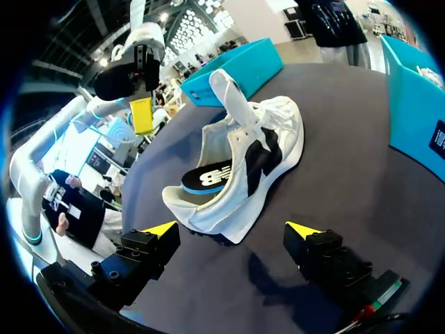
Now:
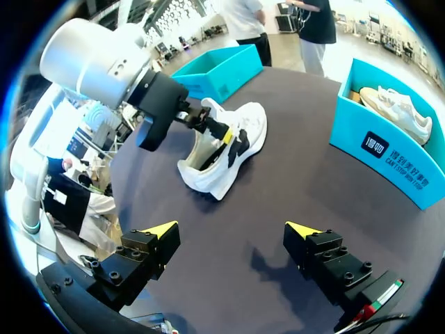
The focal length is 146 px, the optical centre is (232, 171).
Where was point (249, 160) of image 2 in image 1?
[283, 178]
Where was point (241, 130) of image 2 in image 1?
[269, 131]
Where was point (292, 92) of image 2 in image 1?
[325, 85]
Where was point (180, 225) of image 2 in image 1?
[183, 269]
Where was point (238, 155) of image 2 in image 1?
[264, 173]
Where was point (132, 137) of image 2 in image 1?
[145, 153]
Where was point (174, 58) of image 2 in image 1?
[192, 75]
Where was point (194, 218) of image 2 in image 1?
[200, 263]
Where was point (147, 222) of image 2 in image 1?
hidden
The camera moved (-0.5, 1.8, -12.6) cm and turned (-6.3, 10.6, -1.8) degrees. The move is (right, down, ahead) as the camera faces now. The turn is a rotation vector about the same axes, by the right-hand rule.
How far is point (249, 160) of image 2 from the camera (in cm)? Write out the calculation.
In image 1: (283, 178)
Lens distortion: small
Without the rotation = (283, 178) rotated by (6.3, -10.6, 1.8) degrees = (254, 163)
Disparity in x = 254 - 249 = 5 px, too small to triangulate
Estimated depth ~ 36.1 cm
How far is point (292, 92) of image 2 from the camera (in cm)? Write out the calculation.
In image 1: (325, 85)
Lens distortion: too large to triangulate
Estimated depth ~ 42.5 cm
